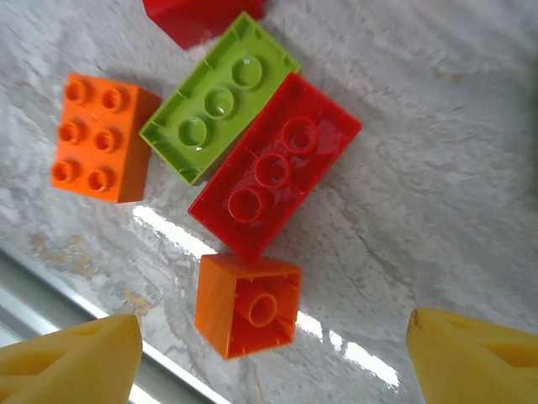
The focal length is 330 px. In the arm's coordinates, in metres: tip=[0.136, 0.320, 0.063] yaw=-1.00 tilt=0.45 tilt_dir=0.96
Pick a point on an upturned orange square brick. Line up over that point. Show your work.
Upturned orange square brick: pixel (248, 316)
Spot straight below the gripper: (290, 288)
Offset right in the picture ≈ -0.015 m
Offset up in the picture ≈ -0.006 m
Picture right, in the arm's axes = (cos(yaw), sin(yaw)) = (cos(-1.00), sin(-1.00)) = (0.540, -0.841)
Picture up, in the arm's axes = (-sin(yaw), cos(yaw)) = (0.841, 0.540)
Move = offset right × picture right + offset up × picture up = -0.015 × (0.540, -0.841) + (-0.006) × (0.841, 0.540) = (-0.013, 0.009) m
Target = tip + move = (0.136, 0.320) + (-0.013, 0.009) = (0.123, 0.329) m
Distance to move = √((-0.013)² + 0.009²) = 0.016 m
Lined up already (within 0.02 m)? 0.016 < 0.02, so yes
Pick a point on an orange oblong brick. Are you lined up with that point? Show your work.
Orange oblong brick: pixel (99, 139)
Spot straight below the gripper: (290, 288)
Offset right in the picture ≈ -0.073 m
Offset up in the picture ≈ 0.061 m
Picture right, in the arm's axes = (cos(yaw), sin(yaw)) = (cos(-1.00), sin(-1.00)) = (0.540, -0.841)
Picture up, in the arm's axes = (-sin(yaw), cos(yaw)) = (0.841, 0.540)
Move = offset right × picture right + offset up × picture up = -0.073 × (0.540, -0.841) + 0.061 × (0.841, 0.540) = (0.012, 0.094) m
Target = tip + move = (0.136, 0.320) + (0.012, 0.094) = (0.148, 0.414) m
Distance to move = √(0.012² + 0.094²) = 0.095 m
Lined up (within 0.02 m)? 0.095 ≥ 0.02, so no
